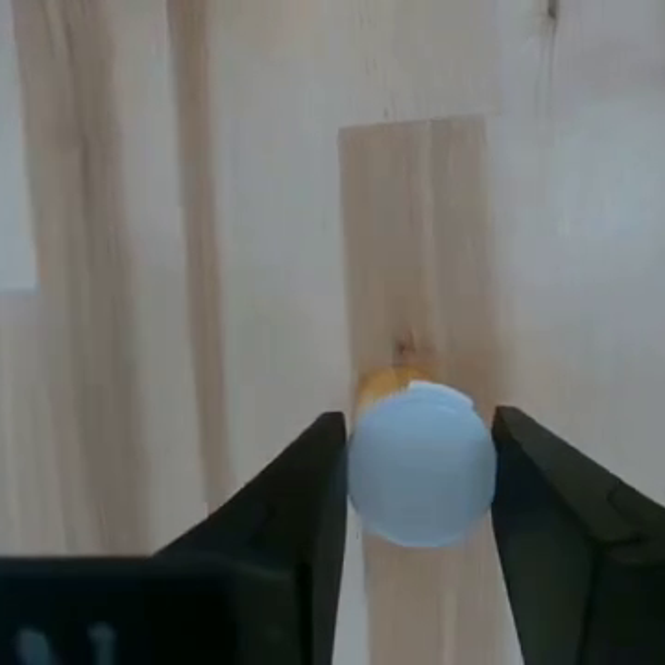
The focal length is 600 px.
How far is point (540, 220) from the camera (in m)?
0.155
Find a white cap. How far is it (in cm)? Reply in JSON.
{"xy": [423, 449], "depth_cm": 9.8}
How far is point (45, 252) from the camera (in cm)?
16.8
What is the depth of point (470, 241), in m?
0.157
